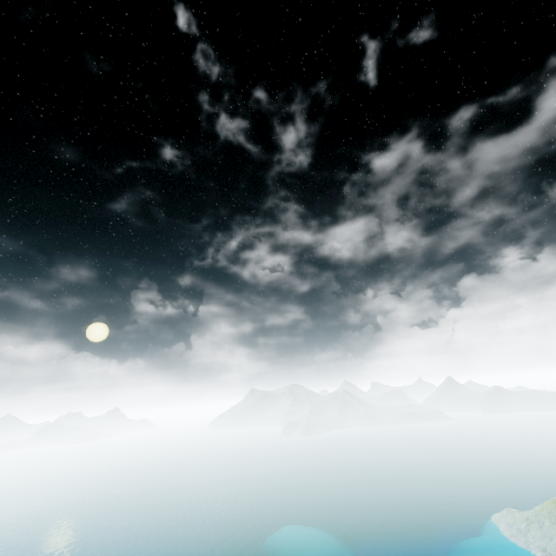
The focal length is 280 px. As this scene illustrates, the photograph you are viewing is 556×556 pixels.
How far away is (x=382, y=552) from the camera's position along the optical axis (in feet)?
245

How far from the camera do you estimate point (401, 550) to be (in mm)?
74312

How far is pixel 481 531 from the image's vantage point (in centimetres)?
7362

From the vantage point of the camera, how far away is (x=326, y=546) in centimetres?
7169

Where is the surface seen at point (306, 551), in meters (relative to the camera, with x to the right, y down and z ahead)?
(7.16, 69.29, 70.50)

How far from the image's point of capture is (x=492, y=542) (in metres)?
63.9

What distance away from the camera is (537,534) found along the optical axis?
195 feet

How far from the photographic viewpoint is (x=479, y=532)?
245 feet

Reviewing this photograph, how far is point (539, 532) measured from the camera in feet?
195

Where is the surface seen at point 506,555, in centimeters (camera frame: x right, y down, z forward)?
(4853, 5906, 5916)

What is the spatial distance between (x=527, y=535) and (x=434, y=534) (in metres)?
27.5

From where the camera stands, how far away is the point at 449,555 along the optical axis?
65250 mm

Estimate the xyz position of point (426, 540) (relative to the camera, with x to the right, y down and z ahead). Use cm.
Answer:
(4170, 7356, 7781)

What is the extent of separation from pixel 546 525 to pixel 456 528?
27.9 meters

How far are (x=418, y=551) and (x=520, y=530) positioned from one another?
2465 centimetres
